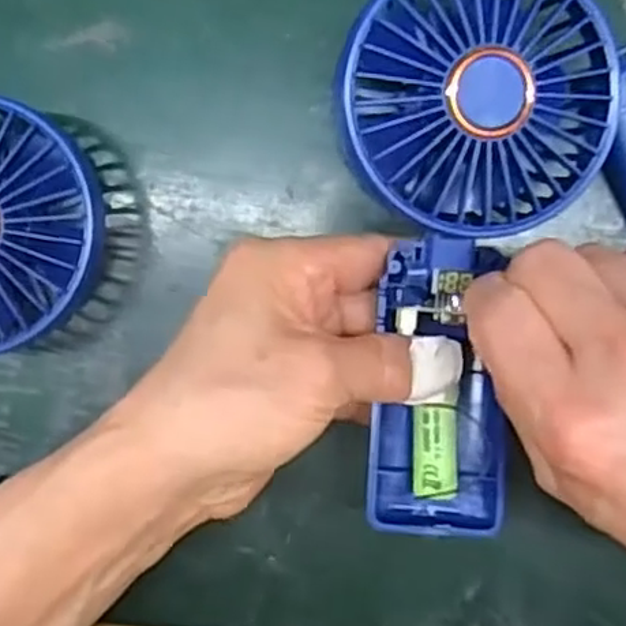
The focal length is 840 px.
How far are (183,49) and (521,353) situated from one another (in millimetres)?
167

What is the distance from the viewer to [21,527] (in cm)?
24.7

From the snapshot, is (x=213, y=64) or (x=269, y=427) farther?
(x=213, y=64)

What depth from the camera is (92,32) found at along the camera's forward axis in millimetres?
305

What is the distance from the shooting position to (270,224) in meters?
0.31

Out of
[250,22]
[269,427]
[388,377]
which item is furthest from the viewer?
[250,22]

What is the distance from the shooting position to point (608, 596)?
1.038ft

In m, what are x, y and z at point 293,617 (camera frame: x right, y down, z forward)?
(-0.007, 0.111, 0.319)

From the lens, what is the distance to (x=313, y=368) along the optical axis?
241 mm

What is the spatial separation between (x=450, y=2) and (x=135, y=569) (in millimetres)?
199

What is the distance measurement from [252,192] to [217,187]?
13 mm

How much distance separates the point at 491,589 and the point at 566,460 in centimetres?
11.2

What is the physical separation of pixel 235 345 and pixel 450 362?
7.1 cm

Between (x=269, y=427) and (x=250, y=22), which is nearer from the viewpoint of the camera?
(x=269, y=427)

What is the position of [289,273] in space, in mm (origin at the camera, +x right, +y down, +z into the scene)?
(-7, -12, 258)

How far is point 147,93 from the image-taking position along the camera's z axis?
12.14 inches

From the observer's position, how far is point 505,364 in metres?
0.24

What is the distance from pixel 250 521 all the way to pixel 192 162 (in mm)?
134

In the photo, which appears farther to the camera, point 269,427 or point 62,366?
point 62,366

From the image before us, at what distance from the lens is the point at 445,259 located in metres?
0.28

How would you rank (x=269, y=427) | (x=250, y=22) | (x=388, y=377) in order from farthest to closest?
(x=250, y=22) > (x=388, y=377) > (x=269, y=427)

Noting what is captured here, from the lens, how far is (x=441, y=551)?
0.31m

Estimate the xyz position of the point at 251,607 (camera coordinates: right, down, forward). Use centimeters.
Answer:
(-2.3, 10.8, 31.8)
